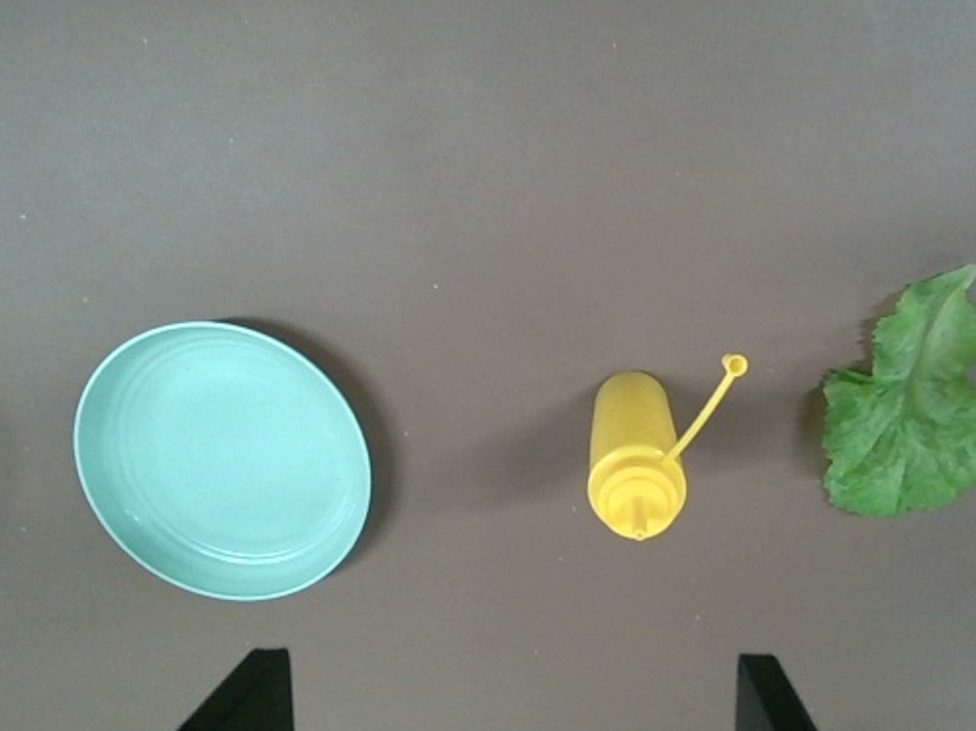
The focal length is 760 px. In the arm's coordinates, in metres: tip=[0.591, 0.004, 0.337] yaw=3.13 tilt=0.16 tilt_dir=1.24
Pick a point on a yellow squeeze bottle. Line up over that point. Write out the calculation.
Yellow squeeze bottle: pixel (637, 485)
Going straight down, the gripper lands at: (575, 348)
Gap right in the image ≈ 0.034 m
Gap up in the image ≈ -0.034 m
Image right, in the arm's axes = (cos(yaw), sin(yaw)) = (cos(3.13), sin(3.13)) = (-1.000, 0.012)
Image up, in the arm's axes = (-sin(yaw), cos(yaw)) = (-0.012, -1.000)
Move = gap right · image right + gap up · image up = 0.034 · (-1.000, 0.012) + (-0.034) · (-0.012, -1.000) = (-0.034, 0.034) m
New position = tip + move = (0.591, 0.004) + (-0.034, 0.034) = (0.557, 0.038) m
Distance to move = √((-0.034)² + 0.034²) = 0.048 m
Already lined up (within 0.02 m)? 0.048 ≥ 0.02, so no
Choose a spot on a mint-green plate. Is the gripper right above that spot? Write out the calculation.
Mint-green plate: pixel (220, 451)
Going straight down, the gripper lands at: (575, 348)
Gap right in the image ≈ -0.243 m
Gap up in the image ≈ -0.072 m
Image right, in the arm's axes = (cos(yaw), sin(yaw)) = (cos(3.13), sin(3.13)) = (-1.000, 0.012)
Image up, in the arm's axes = (-sin(yaw), cos(yaw)) = (-0.012, -1.000)
Move = gap right · image right + gap up · image up = -0.243 · (-1.000, 0.012) + (-0.072) · (-0.012, -1.000) = (0.244, 0.069) m
New position = tip + move = (0.591, 0.004) + (0.244, 0.069) = (0.835, 0.073) m
Distance to move = √(0.244² + 0.069²) = 0.254 m
Lined up (within 0.02 m)? 0.254 ≥ 0.02, so no
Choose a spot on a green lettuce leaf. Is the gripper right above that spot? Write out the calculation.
Green lettuce leaf: pixel (908, 441)
Going straight down, the gripper lands at: (575, 348)
Gap right in the image ≈ 0.215 m
Gap up in the image ≈ -0.059 m
Image right, in the arm's axes = (cos(yaw), sin(yaw)) = (cos(3.13), sin(3.13)) = (-1.000, 0.012)
Image up, in the arm's axes = (-sin(yaw), cos(yaw)) = (-0.012, -1.000)
Move = gap right · image right + gap up · image up = 0.215 · (-1.000, 0.012) + (-0.059) · (-0.012, -1.000) = (-0.214, 0.062) m
New position = tip + move = (0.591, 0.004) + (-0.214, 0.062) = (0.377, 0.066) m
Distance to move = √((-0.214)² + 0.062²) = 0.223 m
Lined up (within 0.02 m)? 0.223 ≥ 0.02, so no
